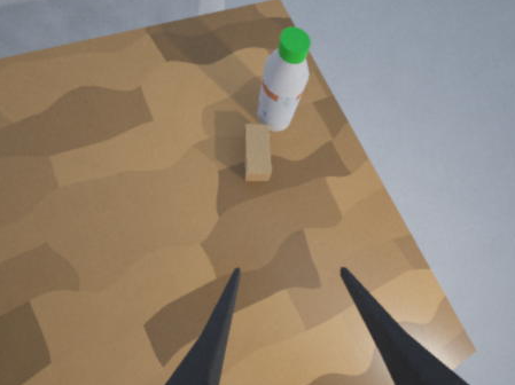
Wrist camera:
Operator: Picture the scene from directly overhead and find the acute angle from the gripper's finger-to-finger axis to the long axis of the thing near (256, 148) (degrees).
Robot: 87°
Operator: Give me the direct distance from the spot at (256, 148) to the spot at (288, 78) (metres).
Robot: 0.085 meters
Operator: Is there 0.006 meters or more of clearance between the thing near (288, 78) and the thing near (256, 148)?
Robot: Yes
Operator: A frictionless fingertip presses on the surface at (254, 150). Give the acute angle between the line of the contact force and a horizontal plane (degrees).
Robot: 90°
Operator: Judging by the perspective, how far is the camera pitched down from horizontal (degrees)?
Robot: 73°
